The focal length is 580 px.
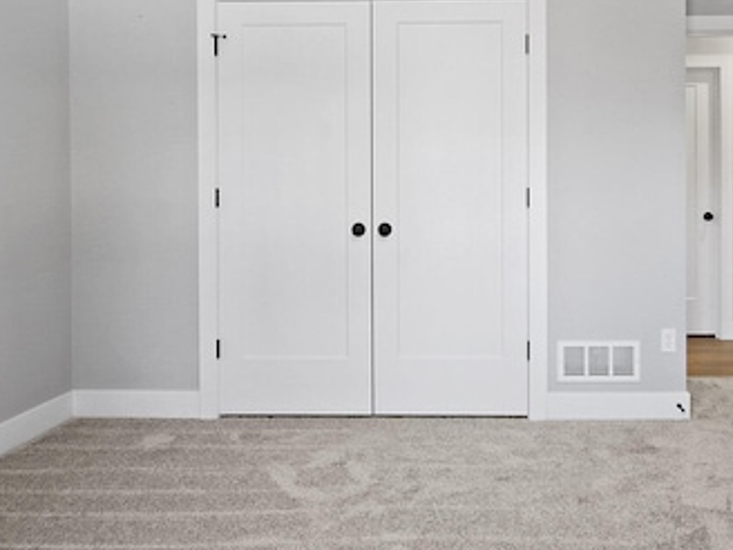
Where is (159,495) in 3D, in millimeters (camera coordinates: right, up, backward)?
(-707, -771, -2415)

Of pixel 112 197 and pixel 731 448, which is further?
pixel 112 197

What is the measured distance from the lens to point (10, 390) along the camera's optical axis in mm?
2946

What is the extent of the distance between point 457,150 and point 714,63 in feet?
8.77

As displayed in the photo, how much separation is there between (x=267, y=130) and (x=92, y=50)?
958 mm

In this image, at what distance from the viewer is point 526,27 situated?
260 centimetres

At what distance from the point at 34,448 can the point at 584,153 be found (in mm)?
2794

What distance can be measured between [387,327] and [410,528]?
110cm

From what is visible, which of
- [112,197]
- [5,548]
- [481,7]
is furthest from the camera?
[112,197]

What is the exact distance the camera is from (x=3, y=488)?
2591 mm

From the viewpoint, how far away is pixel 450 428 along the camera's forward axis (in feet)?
9.16

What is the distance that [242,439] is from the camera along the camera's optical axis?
114 inches

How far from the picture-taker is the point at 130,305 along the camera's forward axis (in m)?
3.21

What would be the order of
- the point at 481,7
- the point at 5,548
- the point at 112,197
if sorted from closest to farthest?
the point at 5,548
the point at 481,7
the point at 112,197

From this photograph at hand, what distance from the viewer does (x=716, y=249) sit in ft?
13.5

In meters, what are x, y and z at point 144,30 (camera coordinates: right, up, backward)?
(-1.07, 1.23, -3.01)

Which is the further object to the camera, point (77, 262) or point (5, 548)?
point (77, 262)

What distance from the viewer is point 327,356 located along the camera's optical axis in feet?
9.97

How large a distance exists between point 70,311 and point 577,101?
272 centimetres

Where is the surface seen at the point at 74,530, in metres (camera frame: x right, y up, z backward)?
(-0.90, -0.80, -2.23)

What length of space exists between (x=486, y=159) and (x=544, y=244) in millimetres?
499

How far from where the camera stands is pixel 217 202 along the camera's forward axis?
9.99 feet

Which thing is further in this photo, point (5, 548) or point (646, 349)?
point (646, 349)
